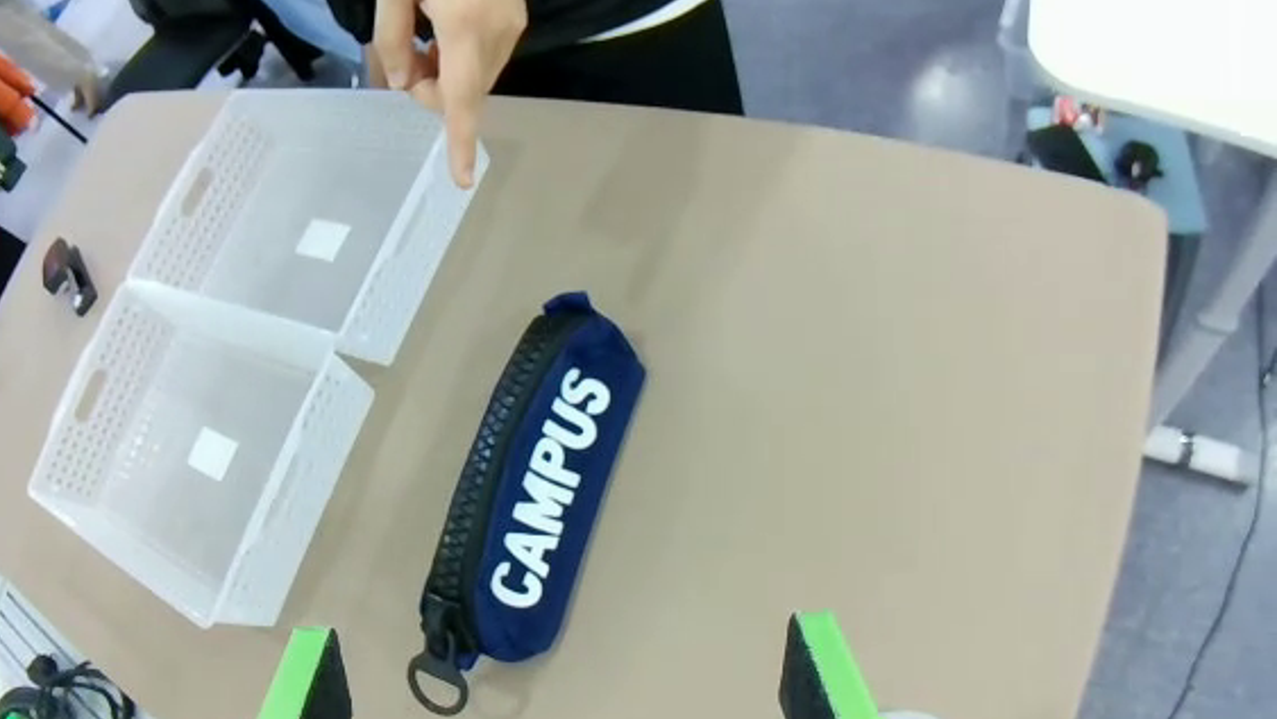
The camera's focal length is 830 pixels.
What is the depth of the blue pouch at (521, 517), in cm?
48.3
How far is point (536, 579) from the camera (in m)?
0.483
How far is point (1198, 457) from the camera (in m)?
1.088
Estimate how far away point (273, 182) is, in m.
0.754
